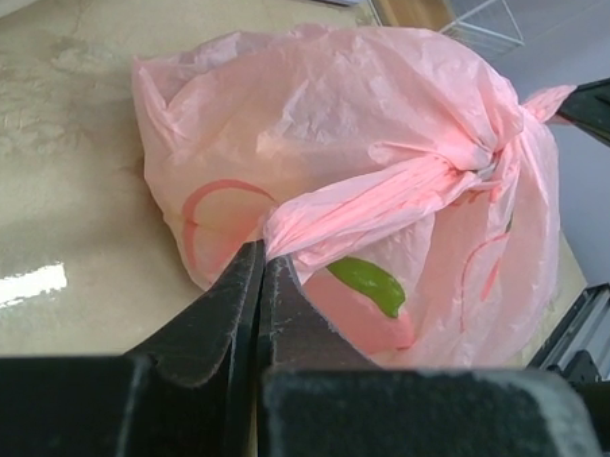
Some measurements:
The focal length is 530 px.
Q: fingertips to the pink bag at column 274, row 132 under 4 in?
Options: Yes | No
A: Yes
